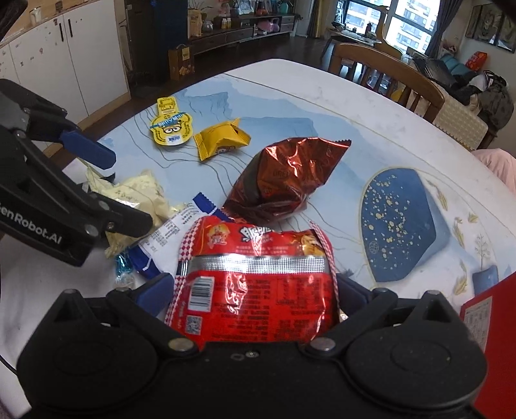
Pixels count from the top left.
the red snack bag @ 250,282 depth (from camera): 0.115 meters
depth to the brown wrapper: 0.155 meters
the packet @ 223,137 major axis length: 0.053 meters
